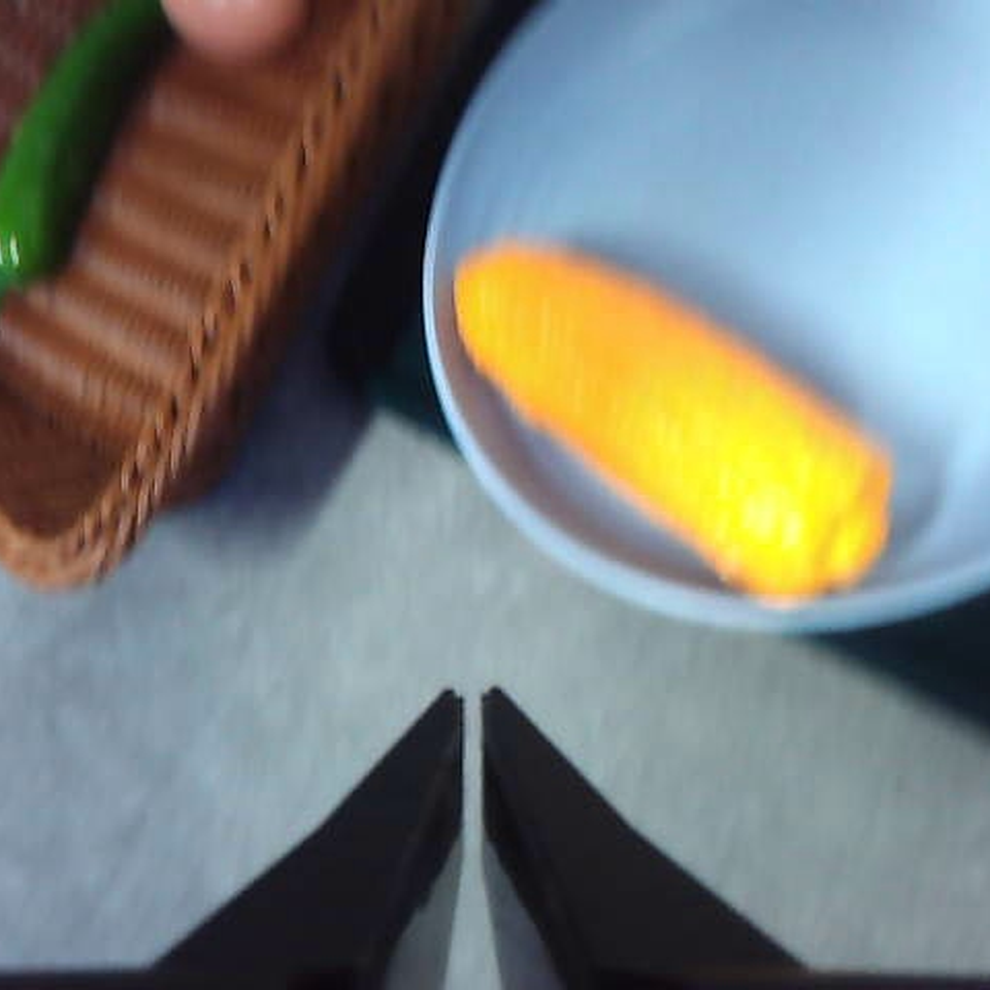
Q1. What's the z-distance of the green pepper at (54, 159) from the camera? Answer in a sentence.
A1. The green pepper at (54, 159) is at a depth of 34.5 centimeters.

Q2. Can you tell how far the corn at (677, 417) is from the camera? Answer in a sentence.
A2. Relative to the camera, the corn at (677, 417) sits at a depth of 22.0 centimeters.

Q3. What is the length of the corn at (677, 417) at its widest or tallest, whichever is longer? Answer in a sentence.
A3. The estimated length of the corn at (677, 417) is 13.8 centimeters.

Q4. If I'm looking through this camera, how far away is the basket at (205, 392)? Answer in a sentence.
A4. The estimated depth of the basket at (205, 392) from the camera is 26.5 centimeters.

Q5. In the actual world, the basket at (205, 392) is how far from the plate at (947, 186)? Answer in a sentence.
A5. The straight-line distance between the basket at (205, 392) and the plate at (947, 186) is 21.0 centimeters.

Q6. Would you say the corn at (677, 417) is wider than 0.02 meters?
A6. yes

